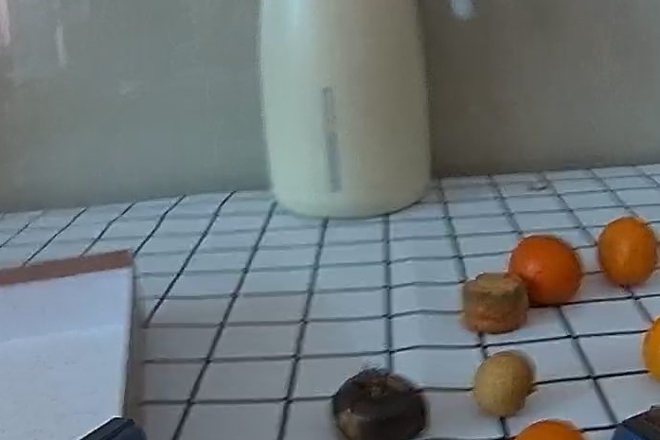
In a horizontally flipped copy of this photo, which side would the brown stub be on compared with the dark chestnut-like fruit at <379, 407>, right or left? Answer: left
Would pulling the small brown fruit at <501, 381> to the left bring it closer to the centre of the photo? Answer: yes
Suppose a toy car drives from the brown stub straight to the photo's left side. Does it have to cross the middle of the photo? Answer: yes
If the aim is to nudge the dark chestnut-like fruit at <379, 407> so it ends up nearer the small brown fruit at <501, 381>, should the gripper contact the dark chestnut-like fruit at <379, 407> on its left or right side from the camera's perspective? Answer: left
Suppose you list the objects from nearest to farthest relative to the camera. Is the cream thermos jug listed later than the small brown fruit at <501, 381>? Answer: yes
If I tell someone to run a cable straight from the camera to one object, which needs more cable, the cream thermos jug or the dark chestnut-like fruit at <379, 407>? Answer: the cream thermos jug
